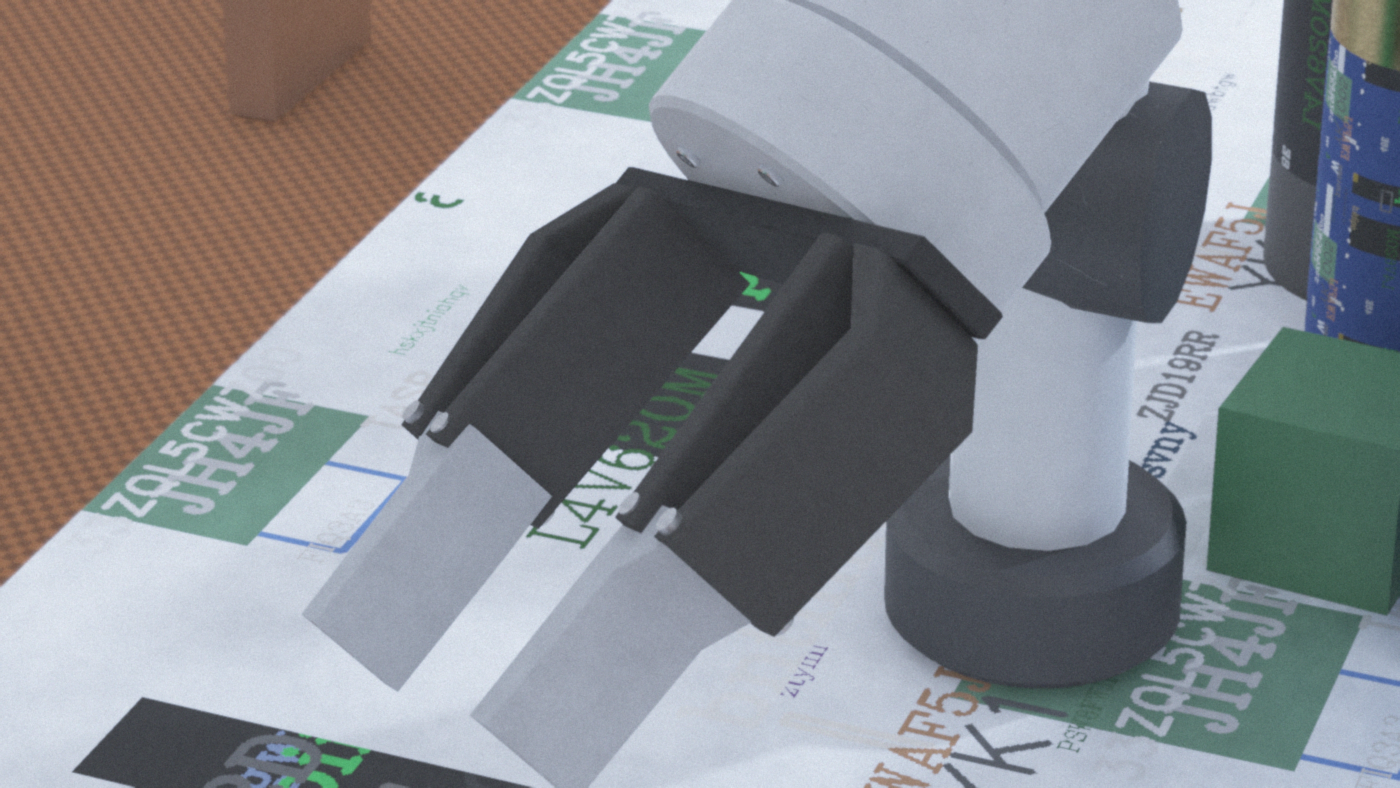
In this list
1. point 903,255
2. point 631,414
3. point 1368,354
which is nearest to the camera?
point 903,255

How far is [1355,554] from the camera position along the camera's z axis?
1.051 m

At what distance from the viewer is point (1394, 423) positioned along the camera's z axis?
1043 mm

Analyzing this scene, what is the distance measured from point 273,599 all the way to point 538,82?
0.345 meters

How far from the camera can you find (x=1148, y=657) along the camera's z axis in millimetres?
1029

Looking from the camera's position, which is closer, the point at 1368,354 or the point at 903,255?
the point at 903,255

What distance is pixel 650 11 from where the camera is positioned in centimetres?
141.4

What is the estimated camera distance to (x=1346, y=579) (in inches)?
41.58

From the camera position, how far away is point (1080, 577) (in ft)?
3.307

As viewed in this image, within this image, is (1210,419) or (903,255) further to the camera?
(1210,419)

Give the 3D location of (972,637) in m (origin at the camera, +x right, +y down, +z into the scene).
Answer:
(0.072, 0.064, 1.018)

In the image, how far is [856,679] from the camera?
3.374 feet

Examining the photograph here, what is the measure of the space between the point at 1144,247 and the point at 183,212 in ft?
7.974

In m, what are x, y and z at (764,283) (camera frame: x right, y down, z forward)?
(0.020, -0.035, 1.227)

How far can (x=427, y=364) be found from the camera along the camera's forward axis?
1180 mm

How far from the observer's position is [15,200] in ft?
10.966

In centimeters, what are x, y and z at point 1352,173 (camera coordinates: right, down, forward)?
(18.8, -6.4, 111.7)

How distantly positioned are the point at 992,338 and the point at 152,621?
9.58 inches

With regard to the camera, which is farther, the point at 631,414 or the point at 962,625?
the point at 962,625

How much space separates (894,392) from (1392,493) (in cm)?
43.0

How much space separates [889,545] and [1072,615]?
5.7cm

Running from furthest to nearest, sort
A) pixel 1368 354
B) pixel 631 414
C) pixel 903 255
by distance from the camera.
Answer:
1. pixel 1368 354
2. pixel 631 414
3. pixel 903 255

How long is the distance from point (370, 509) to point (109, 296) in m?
2.122
